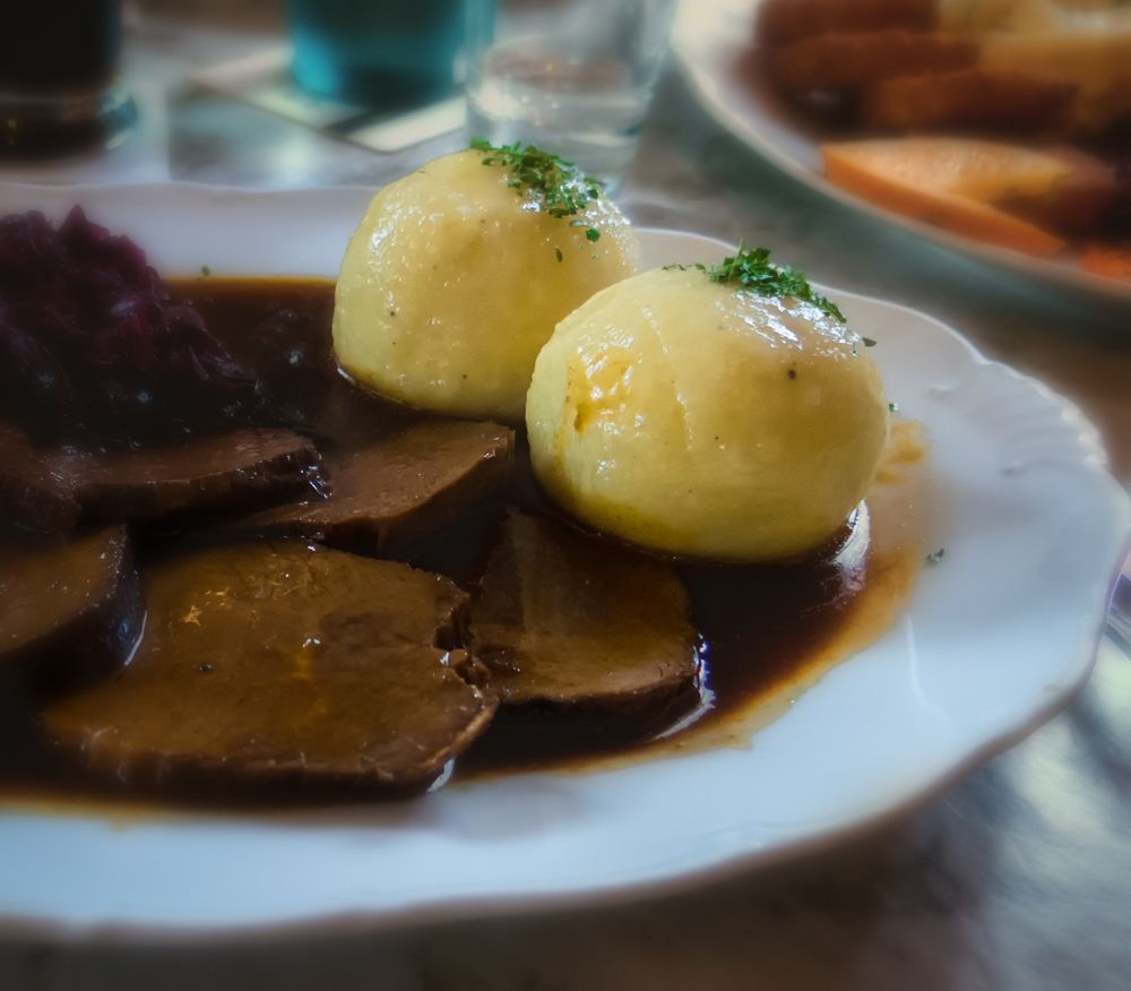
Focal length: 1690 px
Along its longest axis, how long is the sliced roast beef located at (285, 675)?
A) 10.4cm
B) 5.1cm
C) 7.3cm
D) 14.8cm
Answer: C)
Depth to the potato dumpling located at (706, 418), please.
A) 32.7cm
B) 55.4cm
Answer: A)
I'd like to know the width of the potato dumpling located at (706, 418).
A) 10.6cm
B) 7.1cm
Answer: B)
